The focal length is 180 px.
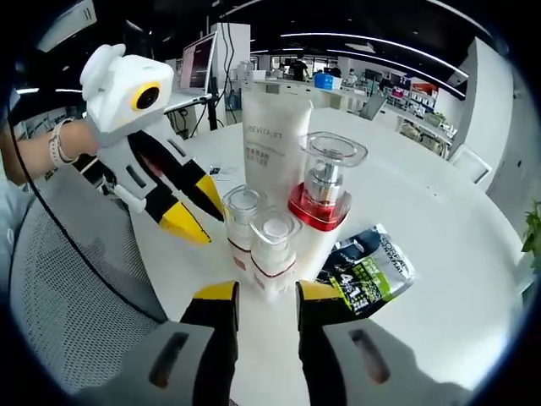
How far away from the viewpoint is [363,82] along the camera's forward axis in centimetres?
376.0

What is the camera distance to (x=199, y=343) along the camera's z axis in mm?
43

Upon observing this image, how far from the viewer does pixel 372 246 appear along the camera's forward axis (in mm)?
226

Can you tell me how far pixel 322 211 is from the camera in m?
0.10

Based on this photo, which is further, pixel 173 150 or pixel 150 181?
pixel 173 150

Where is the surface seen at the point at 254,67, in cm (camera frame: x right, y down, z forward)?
(-29.4, -288.6, 298.2)

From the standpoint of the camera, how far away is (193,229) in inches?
5.54

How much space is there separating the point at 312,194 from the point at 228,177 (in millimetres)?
279

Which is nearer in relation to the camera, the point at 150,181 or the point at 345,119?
the point at 150,181

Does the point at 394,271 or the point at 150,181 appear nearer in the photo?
the point at 150,181

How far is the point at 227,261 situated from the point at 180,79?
0.85 metres

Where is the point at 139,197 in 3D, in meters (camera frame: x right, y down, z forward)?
(-0.103, -0.004, 0.116)

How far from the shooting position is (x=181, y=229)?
0.13 meters

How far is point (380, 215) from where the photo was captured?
0.28m

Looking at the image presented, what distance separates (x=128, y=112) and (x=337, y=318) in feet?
0.61

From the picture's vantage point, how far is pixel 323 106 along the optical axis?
232.5 cm

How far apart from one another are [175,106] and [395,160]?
72.7 centimetres
